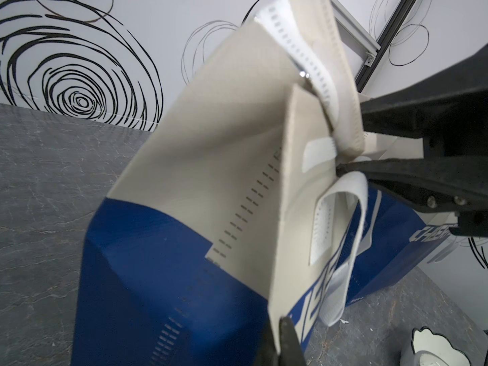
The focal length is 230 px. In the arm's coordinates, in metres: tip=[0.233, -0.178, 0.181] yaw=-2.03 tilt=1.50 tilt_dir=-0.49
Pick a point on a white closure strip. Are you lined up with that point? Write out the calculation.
White closure strip: pixel (275, 17)
Spot straight below the gripper: (277, 326)
Gap right in the picture ~ -0.047 m
Gap up in the picture ~ 0.030 m
Picture right, in the arm's axes = (cos(yaw), sin(yaw)) = (cos(-2.03), sin(-2.03)) = (-0.443, -0.896)
Picture up, in the arm's axes = (-sin(yaw), cos(yaw)) = (0.896, -0.443)
Move = gap right * picture right + gap up * picture up = -0.047 * (-0.443, -0.896) + 0.030 * (0.896, -0.443) = (0.048, 0.029) m
Goal = tip + move = (0.233, -0.178) + (0.048, 0.029) = (0.281, -0.149) m
Length of the move = sqrt(0.048**2 + 0.029**2) = 0.056 m
Lined up (within 0.02 m)? 0.056 >= 0.02, so no
